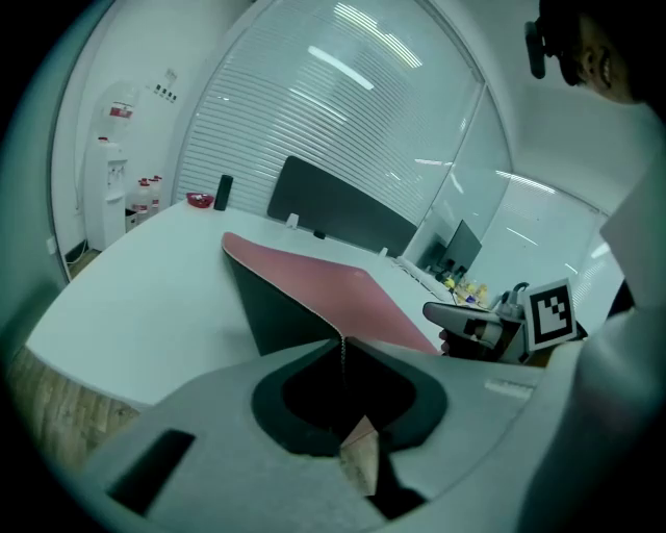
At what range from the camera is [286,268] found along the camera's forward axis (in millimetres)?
333

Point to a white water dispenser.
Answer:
[106,198]

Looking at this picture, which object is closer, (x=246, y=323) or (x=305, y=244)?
(x=246, y=323)

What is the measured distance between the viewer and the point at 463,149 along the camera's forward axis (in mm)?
742

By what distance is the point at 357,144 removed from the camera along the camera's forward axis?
55.1cm

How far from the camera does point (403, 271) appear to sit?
2.670 feet

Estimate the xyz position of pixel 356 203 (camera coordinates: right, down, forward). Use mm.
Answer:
(77, -256, 656)

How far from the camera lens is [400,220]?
798 mm

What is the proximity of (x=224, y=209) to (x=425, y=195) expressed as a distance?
3.283 feet

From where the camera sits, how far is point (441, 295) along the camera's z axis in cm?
65.4

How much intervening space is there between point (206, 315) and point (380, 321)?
0.30m

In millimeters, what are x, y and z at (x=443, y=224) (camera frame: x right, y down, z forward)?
(784, -282, 1028)

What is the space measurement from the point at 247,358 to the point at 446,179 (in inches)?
48.25

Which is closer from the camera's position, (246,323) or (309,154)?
(246,323)

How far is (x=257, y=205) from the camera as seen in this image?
54.0 cm

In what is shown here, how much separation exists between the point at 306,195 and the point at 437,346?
0.64 m

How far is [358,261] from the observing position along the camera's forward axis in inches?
24.28
